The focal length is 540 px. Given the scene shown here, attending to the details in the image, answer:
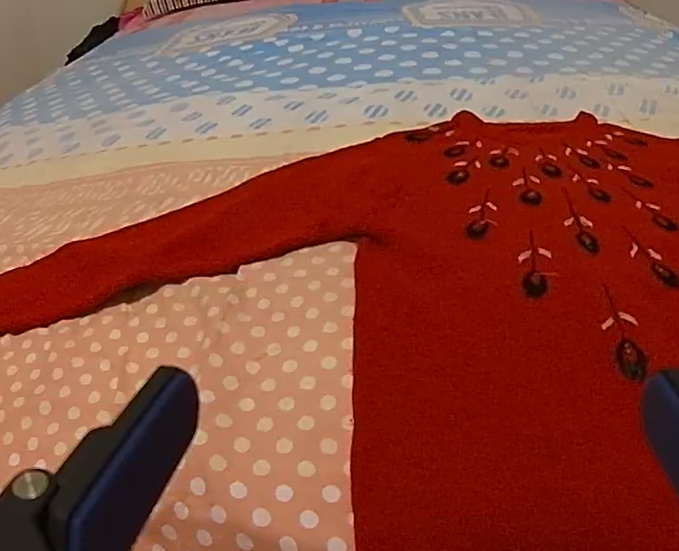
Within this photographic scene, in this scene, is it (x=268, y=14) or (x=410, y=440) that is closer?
(x=410, y=440)

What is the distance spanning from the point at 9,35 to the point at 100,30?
45.8 cm

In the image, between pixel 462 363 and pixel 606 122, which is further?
pixel 606 122

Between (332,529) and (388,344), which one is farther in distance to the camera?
(388,344)

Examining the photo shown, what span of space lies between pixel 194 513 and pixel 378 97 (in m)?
0.556

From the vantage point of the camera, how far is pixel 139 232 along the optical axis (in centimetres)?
46.9

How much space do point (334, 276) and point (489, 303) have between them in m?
0.114

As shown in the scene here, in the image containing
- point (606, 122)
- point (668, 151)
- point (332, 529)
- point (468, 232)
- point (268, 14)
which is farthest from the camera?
point (268, 14)

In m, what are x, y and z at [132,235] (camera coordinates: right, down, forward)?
(-0.193, -0.033, 0.467)

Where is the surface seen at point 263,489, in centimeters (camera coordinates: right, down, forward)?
(-4.2, 11.2, 26.2)

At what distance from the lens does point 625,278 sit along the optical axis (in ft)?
1.082

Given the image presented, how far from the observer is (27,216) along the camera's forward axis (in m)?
0.531

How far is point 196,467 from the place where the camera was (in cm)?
27.5

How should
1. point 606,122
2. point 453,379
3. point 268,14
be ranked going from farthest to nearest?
point 268,14, point 606,122, point 453,379

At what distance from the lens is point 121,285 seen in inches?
15.64

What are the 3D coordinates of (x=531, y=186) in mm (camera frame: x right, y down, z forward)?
(172, -79, 453)

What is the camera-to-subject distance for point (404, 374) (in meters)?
0.301

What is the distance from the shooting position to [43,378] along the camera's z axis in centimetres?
33.4

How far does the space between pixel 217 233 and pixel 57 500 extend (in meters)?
0.388

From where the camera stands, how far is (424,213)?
1.396ft

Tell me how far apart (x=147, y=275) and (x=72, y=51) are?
1861 millimetres

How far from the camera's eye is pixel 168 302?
386 mm

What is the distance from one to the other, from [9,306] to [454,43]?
0.807 meters
